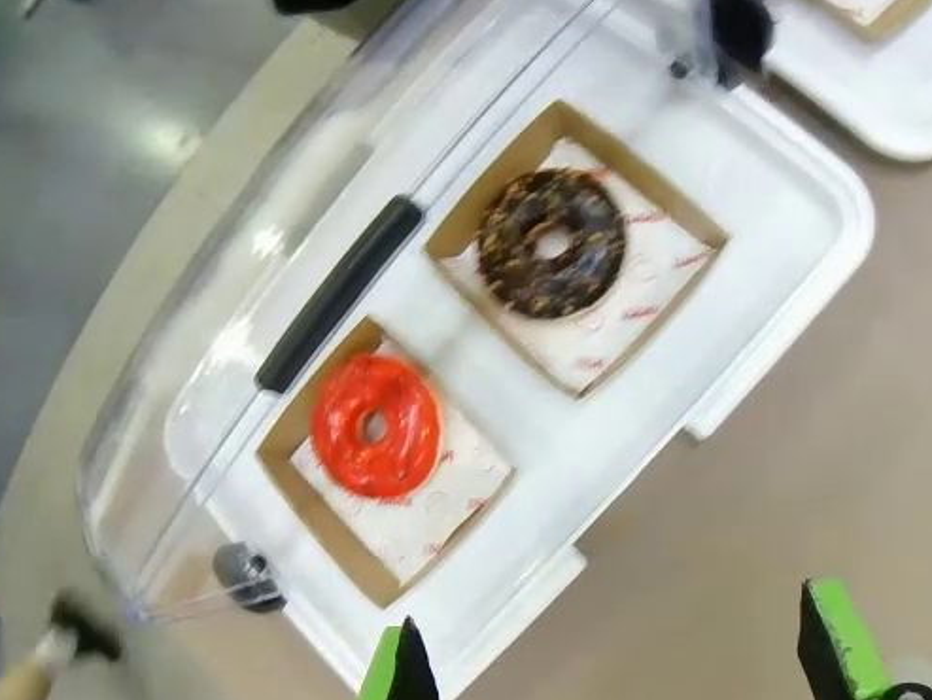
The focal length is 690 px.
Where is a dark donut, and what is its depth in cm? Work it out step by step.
Pixel: (543, 201)
Edge pixels: (479, 244), (624, 244)
Size in pixels = 624 − 479 = 145 px
Real size ≈ 8.7 cm
Depth = focal length × real size / size in pixels = 690 × 8.7 / 145 = 41.4 cm
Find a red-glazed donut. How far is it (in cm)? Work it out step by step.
Pixel: (371, 460)
Edge pixels: (376, 356), (376, 496)
Size in pixels = 496 − 356 = 140 px
Real size ≈ 8.7 cm
Depth = focal length × real size / size in pixels = 690 × 8.7 / 140 = 42.9 cm
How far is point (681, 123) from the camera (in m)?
0.396
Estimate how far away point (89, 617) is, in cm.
151.8
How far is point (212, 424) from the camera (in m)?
0.282
